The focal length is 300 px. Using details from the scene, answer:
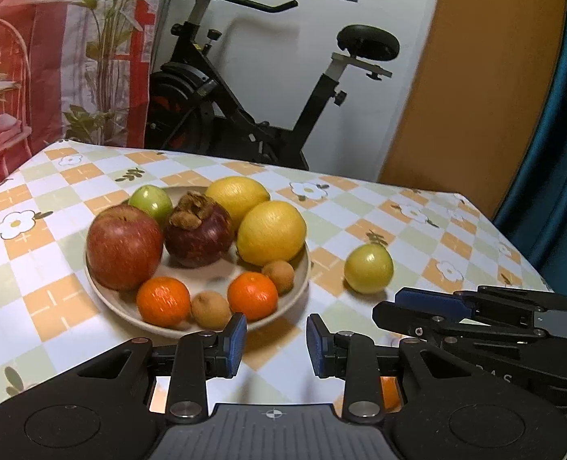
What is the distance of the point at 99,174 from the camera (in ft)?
1.146

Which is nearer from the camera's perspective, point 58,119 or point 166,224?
point 166,224

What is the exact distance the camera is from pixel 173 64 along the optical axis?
0.981 meters

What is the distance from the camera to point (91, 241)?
0.177 metres

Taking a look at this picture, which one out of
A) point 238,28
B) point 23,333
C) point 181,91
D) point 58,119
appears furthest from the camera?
point 238,28

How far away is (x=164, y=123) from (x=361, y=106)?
0.794m

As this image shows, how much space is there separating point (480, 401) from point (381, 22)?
1.281 meters

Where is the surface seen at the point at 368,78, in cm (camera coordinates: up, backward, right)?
(61.0, -107.5, 34.1)

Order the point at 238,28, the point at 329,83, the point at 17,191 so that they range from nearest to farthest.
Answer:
the point at 17,191
the point at 329,83
the point at 238,28

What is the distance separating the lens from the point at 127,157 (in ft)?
1.338

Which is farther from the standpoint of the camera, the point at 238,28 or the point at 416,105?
the point at 238,28

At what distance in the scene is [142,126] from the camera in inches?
39.76

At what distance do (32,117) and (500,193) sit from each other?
1.197m

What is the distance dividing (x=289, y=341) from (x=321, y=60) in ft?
3.868

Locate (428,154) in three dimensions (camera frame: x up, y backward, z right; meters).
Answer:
(0.172, -0.610, 0.324)

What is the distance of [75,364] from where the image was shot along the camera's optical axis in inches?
5.87

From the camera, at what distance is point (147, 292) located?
0.581ft

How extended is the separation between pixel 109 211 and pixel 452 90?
2.137ft

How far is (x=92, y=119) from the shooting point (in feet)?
2.534

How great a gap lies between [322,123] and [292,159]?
288 millimetres

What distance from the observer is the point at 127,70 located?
2.670ft

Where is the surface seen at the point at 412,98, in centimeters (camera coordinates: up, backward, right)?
(28.5, -56.5, 27.8)
